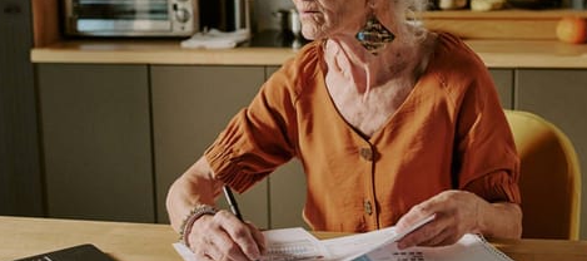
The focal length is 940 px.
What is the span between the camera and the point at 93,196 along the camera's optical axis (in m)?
3.31

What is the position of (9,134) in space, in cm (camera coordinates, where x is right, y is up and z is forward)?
(-98, -1, 330)

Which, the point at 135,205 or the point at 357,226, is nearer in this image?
the point at 357,226

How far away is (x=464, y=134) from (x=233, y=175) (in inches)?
17.0

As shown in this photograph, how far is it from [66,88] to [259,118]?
1.59m

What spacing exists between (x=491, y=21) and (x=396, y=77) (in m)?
1.56

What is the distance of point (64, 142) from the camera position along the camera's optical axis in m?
3.27

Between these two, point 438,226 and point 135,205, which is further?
point 135,205

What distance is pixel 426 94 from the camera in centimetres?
170

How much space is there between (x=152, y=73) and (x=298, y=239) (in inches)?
69.5

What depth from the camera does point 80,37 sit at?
340 centimetres

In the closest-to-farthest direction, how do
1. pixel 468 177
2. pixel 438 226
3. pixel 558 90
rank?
pixel 438 226, pixel 468 177, pixel 558 90

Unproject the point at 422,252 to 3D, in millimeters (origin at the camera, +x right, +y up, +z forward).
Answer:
(193, -183, 1408)

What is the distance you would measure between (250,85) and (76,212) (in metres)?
0.79

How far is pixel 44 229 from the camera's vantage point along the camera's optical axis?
161 centimetres

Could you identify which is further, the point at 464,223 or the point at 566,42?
the point at 566,42

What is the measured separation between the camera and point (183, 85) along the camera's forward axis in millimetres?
3140

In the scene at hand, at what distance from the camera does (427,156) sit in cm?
168

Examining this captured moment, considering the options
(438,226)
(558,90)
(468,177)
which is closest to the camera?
(438,226)

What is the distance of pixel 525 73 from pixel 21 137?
1715 millimetres

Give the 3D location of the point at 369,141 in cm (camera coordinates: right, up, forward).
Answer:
(14, -2, 169)

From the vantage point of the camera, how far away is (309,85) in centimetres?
178

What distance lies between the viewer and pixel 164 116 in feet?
10.5
